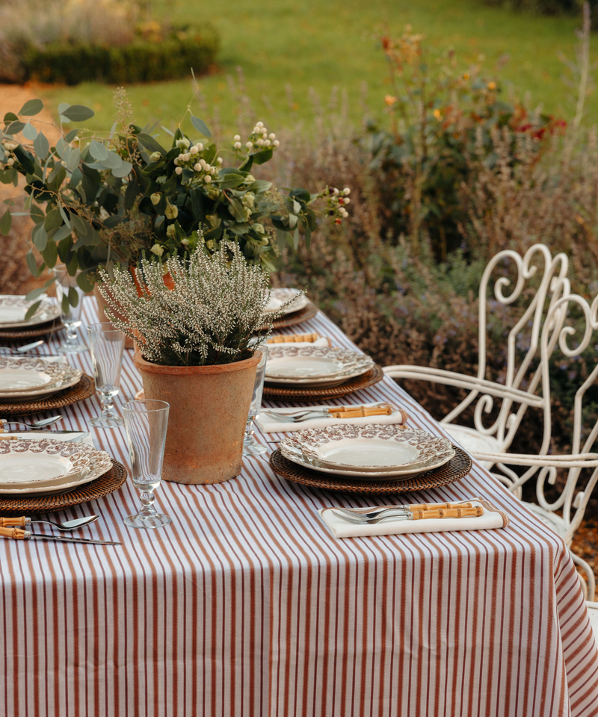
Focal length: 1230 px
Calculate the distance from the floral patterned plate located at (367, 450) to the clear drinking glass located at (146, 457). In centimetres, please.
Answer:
43.6 centimetres
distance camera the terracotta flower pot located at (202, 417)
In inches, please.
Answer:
78.6 inches
